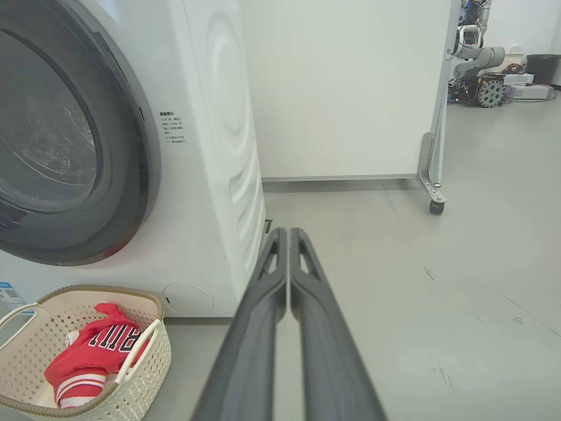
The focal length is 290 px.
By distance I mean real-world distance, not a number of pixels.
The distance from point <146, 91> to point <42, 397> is 24 in.
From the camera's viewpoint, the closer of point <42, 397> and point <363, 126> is point <42, 397>.
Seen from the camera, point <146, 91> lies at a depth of 16 in.
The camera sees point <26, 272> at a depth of 23 in.
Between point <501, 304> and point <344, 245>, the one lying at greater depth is point <344, 245>.
